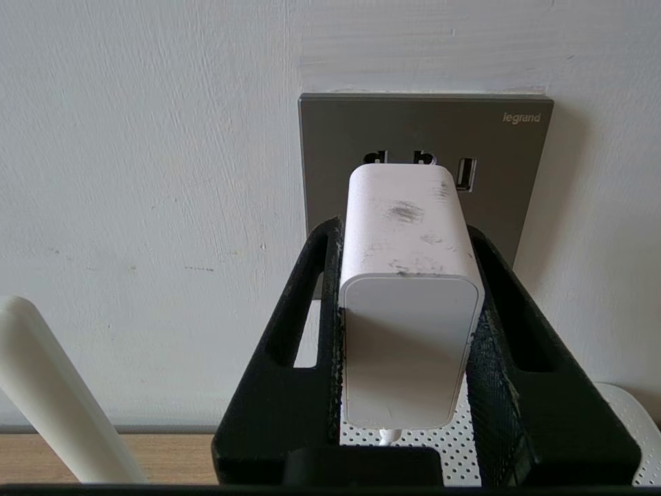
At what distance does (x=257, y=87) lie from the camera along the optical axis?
0.498 feet

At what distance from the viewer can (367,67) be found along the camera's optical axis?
0.479 ft

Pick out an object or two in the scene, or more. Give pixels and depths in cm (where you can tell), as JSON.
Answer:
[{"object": "wall socket", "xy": [524, 180], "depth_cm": 16.0}, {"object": "adapter", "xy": [409, 289]}]

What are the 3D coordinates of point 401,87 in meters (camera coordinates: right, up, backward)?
(0.024, 0.054, -0.149)

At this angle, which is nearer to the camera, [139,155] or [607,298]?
[139,155]

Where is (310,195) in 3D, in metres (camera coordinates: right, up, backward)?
(-0.007, 0.019, -0.166)

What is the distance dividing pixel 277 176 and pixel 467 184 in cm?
7.1

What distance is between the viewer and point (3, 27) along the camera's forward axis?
0.476 feet

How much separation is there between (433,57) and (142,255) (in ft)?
0.463

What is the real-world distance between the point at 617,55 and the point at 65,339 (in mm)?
264

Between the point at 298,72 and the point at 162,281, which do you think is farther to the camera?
the point at 162,281

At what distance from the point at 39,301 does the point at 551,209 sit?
23.0 centimetres

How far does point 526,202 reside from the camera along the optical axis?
165 millimetres

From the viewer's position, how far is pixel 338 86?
15.0 centimetres

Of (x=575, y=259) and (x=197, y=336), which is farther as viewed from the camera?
(x=197, y=336)

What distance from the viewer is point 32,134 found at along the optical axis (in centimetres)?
16.7

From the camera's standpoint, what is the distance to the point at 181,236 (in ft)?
0.618

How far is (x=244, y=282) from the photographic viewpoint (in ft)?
0.656
